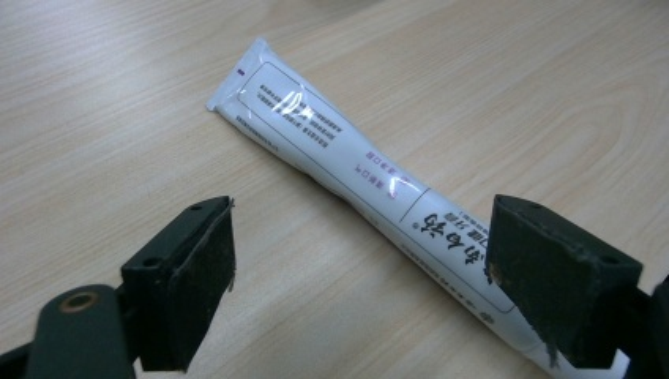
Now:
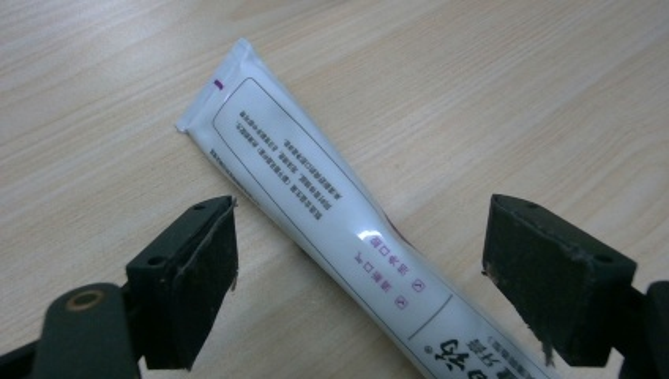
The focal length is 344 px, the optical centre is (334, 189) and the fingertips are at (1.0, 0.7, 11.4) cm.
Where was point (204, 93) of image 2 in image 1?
[229, 80]
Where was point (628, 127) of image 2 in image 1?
[564, 98]
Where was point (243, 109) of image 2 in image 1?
[262, 83]
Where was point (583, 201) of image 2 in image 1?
[534, 148]
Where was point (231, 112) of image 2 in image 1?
[252, 88]
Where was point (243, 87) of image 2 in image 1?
[262, 69]
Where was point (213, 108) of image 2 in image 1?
[237, 88]
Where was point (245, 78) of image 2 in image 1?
[263, 63]
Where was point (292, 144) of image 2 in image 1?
[303, 102]
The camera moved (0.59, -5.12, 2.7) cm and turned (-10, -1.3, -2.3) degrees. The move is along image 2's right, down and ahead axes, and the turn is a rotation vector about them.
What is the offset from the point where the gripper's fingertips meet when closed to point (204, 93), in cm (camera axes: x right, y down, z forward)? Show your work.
Match in image 1: (229, 80)
Lens distortion: small
Without the rotation = (229, 80) rotated by (10, 1.3, 2.3) degrees = (236, 6)
Parallax in y = 6 − 93 = -87 px
Pixels from centre = 6 − 189 = -183 px
Depth = (focal length × move down − pixels from centre × move ahead) ÷ parallax = (344 × (-5.12) − (-183) × 2.7) ÷ (-87) = (-1761.28 − (-494.1)) ÷ (-87) = -1267.18 ÷ (-87) = 14.6 cm
Right of the camera = (x − centre x) × depth ÷ focal length = (204 − 334) × 14.6 ÷ 344 = -5.5 cm
Down from the camera = (y − centre y) × depth ÷ focal length = (93 − 189) × 14.6 ÷ 344 = -4.1 cm
From the fingertips = (right, down, depth) − fingertips = (-5.5, -4.1, 14.6) − (1.0, 0.7, 11.4) = (-6.5, -4.8, 3.2) cm
Is that point where the fingertips would close? no
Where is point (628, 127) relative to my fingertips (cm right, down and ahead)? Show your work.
Match in image 1: (564, 98)
Lens distortion: small
Without the rotation = (564, 98) rotated by (10, 1.3, 2.3) degrees = (596, 38)
Parallax in y = 38 − 127 = -89 px
Pixels from centre = 38 − 189 = -151 px
Depth = (focal length × move down − pixels from centre × move ahead) ÷ parallax = (344 × (-5.12) − (-151) × 2.7) ÷ (-89) = (-1761.28 − (-407.7)) ÷ (-89) = -1353.58 ÷ (-89) = 15.2 cm
Right of the camera ≈ 13.2 cm
Down from the camera ≈ -2.8 cm
From the fingertips = (right, down, depth) − fingertips = (13.2, -2.8, 15.2) − (1.0, 0.7, 11.4) = (12.2, -3.5, 3.8) cm
Is that point where the fingertips would close? no
